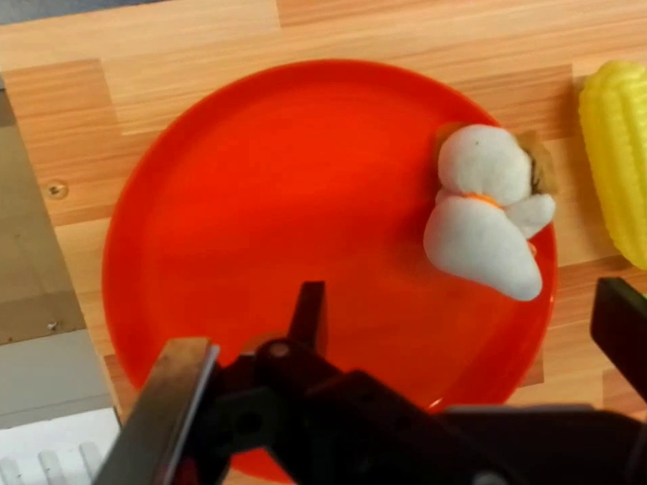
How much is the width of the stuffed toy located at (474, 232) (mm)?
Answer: Something like 48 millimeters.
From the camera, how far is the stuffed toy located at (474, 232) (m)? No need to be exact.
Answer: 0.19 meters from the camera.
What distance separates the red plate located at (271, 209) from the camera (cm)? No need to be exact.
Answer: 21 centimeters or so.
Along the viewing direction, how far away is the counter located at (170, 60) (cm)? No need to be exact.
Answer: 20 centimeters or so.
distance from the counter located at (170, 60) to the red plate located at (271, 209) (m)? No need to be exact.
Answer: It's about 0.07 meters.
